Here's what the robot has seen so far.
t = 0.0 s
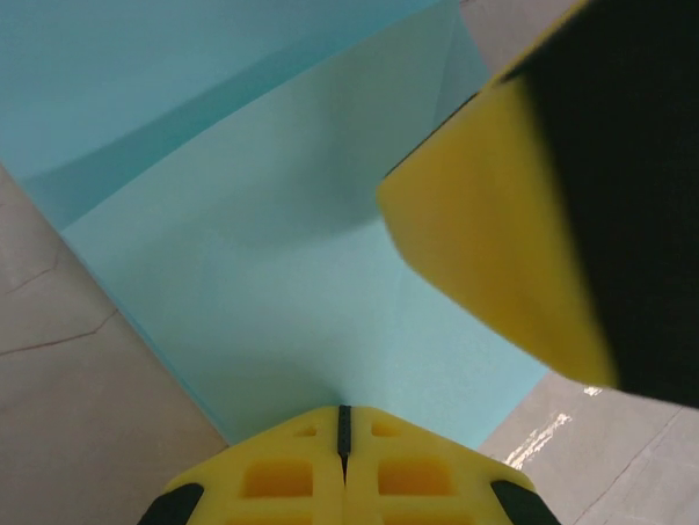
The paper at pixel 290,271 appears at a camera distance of 0.09 metres.
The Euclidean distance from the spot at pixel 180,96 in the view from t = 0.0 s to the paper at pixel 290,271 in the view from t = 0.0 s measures 0.04 metres.
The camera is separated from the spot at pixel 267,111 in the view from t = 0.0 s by 0.08 metres.
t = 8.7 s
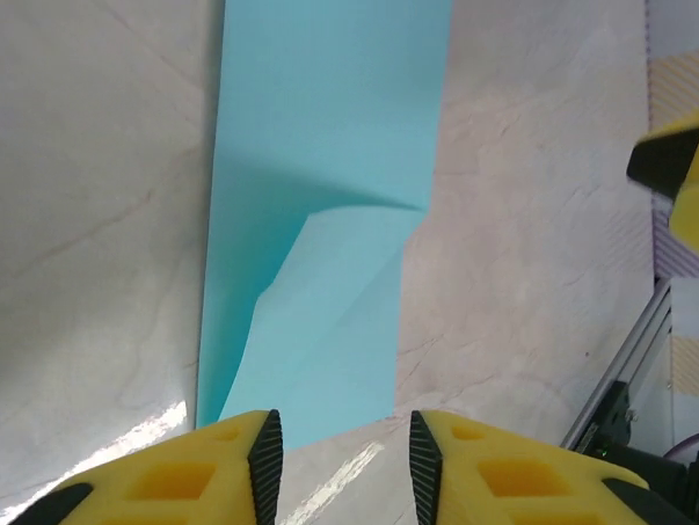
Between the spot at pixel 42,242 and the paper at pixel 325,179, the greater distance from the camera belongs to the paper at pixel 325,179.
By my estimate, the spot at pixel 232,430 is 0.08 metres from the camera.
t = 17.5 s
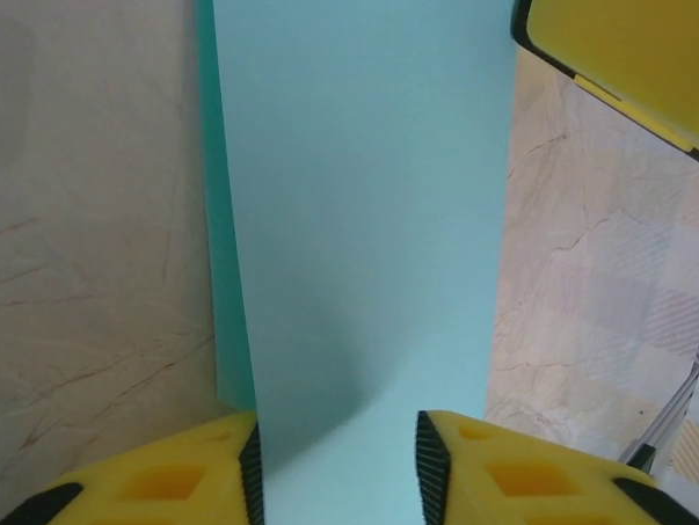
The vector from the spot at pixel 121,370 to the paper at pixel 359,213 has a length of 0.06 metres.
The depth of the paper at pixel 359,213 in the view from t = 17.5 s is 0.10 metres.
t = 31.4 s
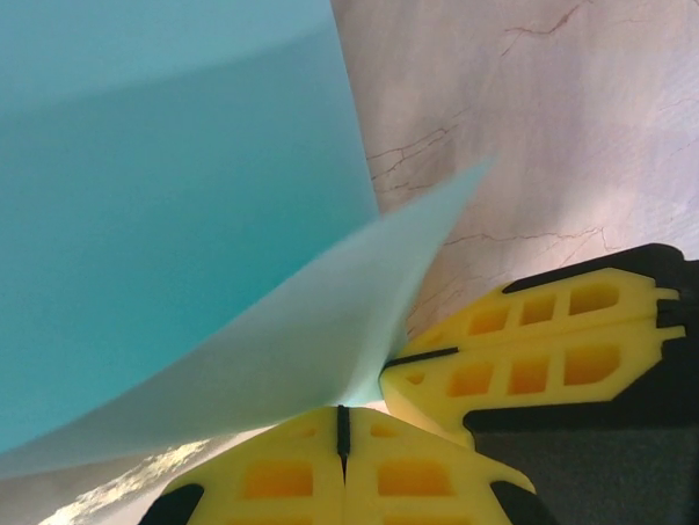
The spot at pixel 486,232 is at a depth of 0.13 metres.
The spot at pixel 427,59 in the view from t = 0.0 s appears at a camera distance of 0.10 metres.
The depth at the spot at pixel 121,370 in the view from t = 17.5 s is 0.08 metres.
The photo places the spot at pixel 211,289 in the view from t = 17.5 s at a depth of 0.08 metres.
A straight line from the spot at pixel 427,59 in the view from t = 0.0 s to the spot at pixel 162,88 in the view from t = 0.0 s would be 0.06 metres long.
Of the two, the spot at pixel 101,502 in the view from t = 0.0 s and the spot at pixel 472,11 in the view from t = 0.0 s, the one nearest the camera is the spot at pixel 101,502 in the view from t = 0.0 s.
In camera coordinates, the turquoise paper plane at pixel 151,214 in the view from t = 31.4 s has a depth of 0.07 metres.
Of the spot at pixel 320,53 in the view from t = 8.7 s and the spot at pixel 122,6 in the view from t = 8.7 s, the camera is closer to the spot at pixel 122,6 in the view from t = 8.7 s.
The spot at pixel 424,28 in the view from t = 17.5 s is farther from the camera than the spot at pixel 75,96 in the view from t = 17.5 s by 0.04 metres.
